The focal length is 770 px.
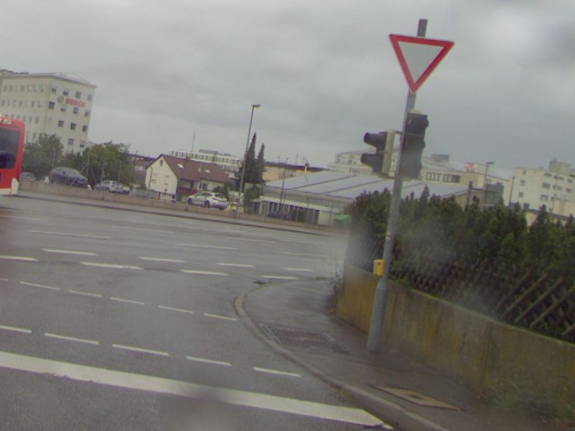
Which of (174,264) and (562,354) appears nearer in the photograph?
(562,354)

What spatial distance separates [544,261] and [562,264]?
320 mm

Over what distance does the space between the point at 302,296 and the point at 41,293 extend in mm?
7580

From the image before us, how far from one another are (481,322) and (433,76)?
328 centimetres

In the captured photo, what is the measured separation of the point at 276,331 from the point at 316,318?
2.16 metres

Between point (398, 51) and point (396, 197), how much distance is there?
10.5 feet

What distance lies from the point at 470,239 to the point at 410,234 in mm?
1225

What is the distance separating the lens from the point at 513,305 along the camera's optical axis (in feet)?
29.1

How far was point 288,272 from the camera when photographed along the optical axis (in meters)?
22.3

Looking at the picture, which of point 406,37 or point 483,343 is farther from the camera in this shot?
point 406,37

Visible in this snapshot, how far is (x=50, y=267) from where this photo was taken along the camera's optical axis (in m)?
13.5

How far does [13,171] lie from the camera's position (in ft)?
90.4

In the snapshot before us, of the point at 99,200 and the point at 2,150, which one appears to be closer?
the point at 2,150

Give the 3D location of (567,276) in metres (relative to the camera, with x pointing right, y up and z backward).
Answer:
(2.65, -0.55, -8.49)

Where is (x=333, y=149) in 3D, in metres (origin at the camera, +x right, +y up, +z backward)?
(0.58, 0.88, -10.97)

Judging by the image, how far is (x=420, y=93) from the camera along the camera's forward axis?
10838 millimetres

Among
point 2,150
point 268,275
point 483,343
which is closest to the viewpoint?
point 483,343

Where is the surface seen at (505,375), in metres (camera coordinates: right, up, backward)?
(2.14, -1.56, -8.80)

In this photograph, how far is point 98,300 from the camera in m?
10.7

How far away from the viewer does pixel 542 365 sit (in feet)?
27.7

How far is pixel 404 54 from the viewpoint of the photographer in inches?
420

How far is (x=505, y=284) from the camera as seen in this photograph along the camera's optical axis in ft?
30.3

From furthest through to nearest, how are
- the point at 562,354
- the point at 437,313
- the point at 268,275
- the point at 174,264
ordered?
the point at 268,275 → the point at 174,264 → the point at 437,313 → the point at 562,354
